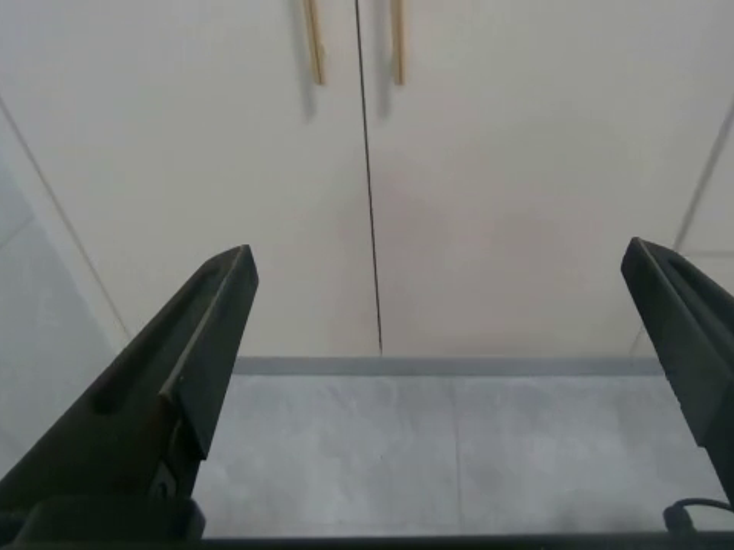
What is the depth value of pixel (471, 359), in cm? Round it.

77 cm

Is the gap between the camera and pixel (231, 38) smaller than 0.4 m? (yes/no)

no

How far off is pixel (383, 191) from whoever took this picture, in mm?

571 mm

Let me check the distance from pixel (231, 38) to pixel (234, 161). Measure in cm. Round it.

13 cm

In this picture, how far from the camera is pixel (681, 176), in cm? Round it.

53 cm

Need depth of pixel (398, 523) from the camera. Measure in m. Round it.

0.70 m

